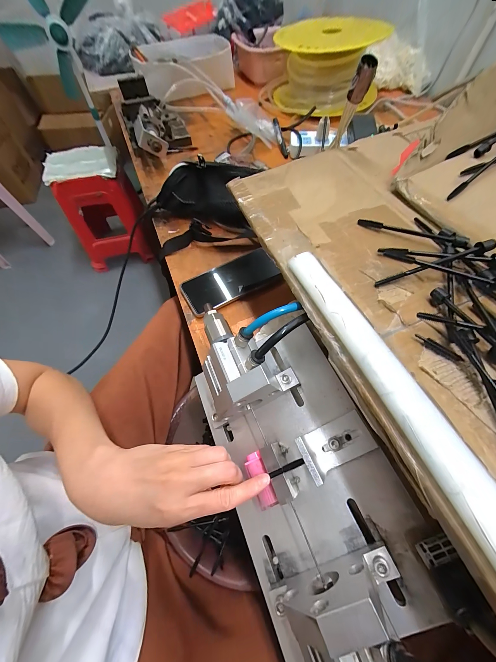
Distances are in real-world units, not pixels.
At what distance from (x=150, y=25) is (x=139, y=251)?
3.123 ft

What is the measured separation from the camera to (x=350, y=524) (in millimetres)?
205

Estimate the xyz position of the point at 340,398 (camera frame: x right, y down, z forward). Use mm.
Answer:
(97, 71, 245)

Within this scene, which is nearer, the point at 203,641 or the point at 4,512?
the point at 4,512

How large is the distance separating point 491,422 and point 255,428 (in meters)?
0.198

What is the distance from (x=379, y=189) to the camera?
0.294 meters

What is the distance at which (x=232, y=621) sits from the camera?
305 millimetres

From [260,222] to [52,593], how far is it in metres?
0.418

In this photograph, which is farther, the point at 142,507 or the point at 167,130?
the point at 167,130

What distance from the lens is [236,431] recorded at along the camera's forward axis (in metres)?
0.272

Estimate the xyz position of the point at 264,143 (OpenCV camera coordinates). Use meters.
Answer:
(0.043, -0.460, 0.616)

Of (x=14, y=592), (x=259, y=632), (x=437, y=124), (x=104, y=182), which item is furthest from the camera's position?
(x=104, y=182)

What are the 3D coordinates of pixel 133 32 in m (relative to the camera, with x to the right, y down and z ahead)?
(-0.501, -1.304, 1.137)

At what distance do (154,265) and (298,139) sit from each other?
122.7 centimetres

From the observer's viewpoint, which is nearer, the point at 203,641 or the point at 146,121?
the point at 203,641

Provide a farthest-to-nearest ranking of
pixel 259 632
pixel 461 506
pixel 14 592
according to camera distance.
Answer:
pixel 259 632 → pixel 14 592 → pixel 461 506

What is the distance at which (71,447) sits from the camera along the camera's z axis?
0.754ft

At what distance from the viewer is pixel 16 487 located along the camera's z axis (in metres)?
0.210

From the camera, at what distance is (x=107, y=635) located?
0.255m

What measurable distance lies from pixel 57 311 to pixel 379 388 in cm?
230.6

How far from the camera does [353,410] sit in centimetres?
23.4

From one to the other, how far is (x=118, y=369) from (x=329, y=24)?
1.029 metres

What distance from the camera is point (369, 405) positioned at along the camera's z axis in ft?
0.548
